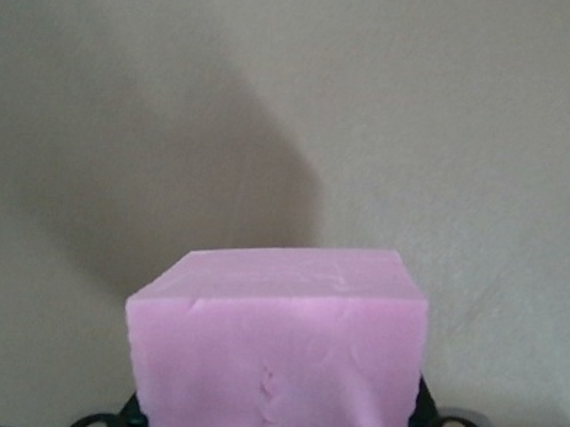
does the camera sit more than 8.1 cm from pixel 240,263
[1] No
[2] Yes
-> 2
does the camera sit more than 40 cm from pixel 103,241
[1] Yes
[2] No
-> 2
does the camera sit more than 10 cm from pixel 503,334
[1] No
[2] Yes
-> 2
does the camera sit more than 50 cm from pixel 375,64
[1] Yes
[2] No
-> 2
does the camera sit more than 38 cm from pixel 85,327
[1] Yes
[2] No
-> 2
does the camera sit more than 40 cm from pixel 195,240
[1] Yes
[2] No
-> 2
